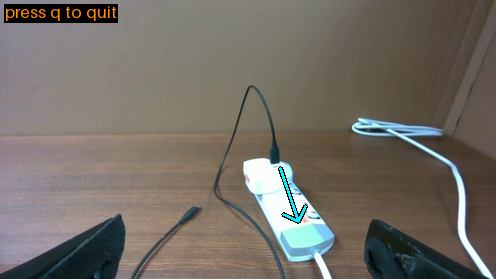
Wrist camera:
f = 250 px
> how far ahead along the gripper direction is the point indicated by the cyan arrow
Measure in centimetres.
17.6 centimeters
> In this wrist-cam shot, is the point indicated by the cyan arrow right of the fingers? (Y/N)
Y
